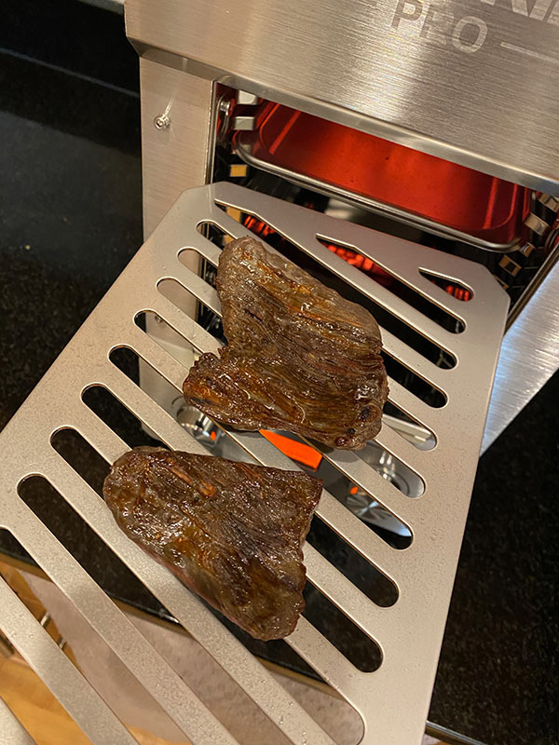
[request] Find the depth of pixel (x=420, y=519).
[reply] Pixel (x=420, y=519) sits about 55.9 cm away.
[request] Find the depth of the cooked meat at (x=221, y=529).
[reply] The cooked meat at (x=221, y=529) sits about 55.0 cm away.
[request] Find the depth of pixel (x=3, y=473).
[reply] Pixel (x=3, y=473) sits about 54.5 cm away.
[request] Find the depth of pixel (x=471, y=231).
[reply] Pixel (x=471, y=231) sits about 67.6 cm away.
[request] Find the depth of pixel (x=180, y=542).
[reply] Pixel (x=180, y=542) sits about 54.3 cm away.
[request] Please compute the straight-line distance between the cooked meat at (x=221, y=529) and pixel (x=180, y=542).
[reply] It's about 2.4 cm.
